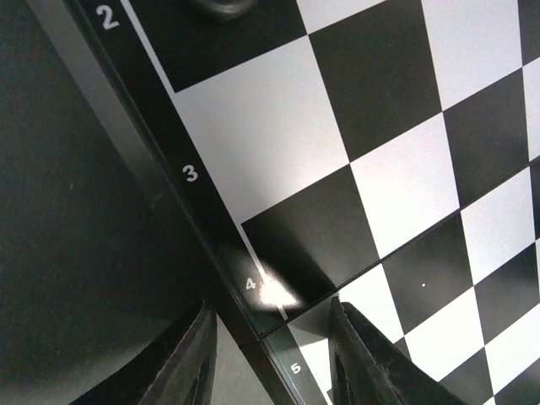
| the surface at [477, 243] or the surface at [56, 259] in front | the surface at [56, 259] |
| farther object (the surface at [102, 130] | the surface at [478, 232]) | the surface at [478, 232] |
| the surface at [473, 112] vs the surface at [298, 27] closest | the surface at [298, 27] |
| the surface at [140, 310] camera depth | 8.9 centimetres |
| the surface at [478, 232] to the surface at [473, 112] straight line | 3.9 centimetres |
